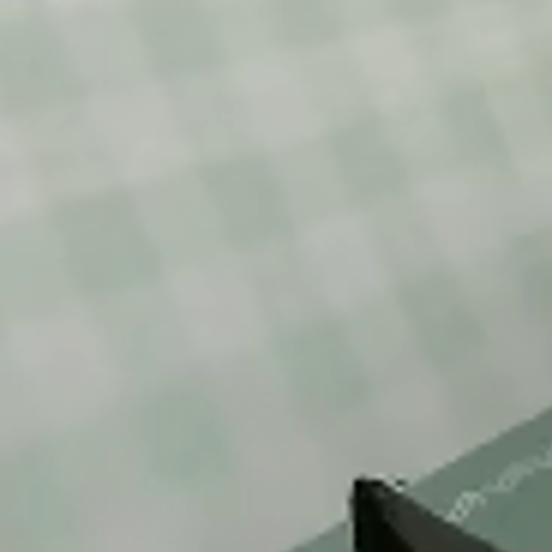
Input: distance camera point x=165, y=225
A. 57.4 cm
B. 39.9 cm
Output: A
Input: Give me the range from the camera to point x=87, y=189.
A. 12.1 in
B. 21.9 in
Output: B
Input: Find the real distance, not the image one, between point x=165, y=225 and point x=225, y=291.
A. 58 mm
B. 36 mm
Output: B
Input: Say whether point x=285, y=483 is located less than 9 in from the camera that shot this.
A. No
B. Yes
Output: A
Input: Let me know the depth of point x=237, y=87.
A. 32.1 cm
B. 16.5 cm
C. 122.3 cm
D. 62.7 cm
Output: D
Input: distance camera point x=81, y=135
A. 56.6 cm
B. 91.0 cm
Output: A
